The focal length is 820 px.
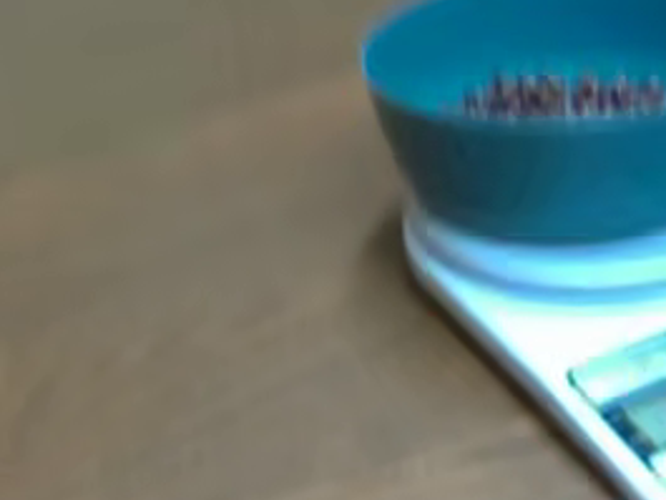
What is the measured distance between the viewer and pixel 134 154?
0.558 m

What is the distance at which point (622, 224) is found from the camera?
31.2cm

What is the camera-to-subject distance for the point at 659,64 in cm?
40.6

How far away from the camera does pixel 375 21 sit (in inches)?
24.56

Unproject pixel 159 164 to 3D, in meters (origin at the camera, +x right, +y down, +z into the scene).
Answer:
(-0.116, -0.057, 0.537)

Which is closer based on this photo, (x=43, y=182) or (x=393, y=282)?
(x=393, y=282)

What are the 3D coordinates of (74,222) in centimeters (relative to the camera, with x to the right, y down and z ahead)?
(-16.1, -1.7, 49.0)

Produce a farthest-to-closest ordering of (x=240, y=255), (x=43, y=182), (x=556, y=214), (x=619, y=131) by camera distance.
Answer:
(x=43, y=182)
(x=240, y=255)
(x=556, y=214)
(x=619, y=131)

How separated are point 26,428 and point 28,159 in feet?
0.936

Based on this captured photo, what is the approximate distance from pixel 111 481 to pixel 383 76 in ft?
0.684

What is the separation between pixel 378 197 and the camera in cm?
46.0

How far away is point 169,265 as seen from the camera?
432 millimetres

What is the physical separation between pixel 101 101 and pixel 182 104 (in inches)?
2.33

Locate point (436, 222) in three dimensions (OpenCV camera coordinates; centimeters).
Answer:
(4.1, -1.1, 35.2)

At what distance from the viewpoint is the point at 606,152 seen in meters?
0.287

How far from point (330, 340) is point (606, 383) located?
0.116 metres

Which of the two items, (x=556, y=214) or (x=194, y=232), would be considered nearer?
(x=556, y=214)

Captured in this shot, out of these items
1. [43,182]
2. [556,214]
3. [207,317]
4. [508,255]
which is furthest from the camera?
[43,182]

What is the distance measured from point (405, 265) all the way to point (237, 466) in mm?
140

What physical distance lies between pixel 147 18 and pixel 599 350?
1.271ft

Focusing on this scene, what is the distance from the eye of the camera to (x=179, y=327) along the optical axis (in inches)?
15.08

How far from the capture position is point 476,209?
32.5cm

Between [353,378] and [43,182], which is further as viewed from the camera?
[43,182]
